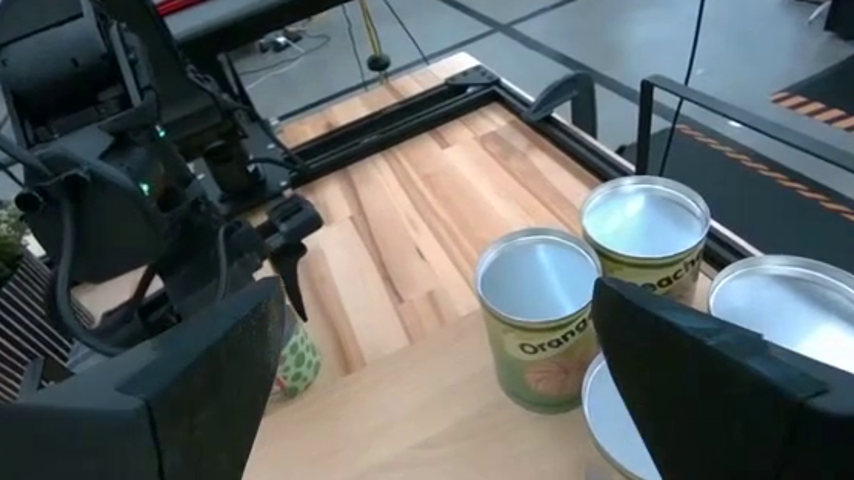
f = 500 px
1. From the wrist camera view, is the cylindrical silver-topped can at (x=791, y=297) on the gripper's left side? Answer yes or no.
no
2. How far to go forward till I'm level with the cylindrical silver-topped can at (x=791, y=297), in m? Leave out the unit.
0.105
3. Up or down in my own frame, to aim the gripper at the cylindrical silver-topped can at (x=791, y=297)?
down
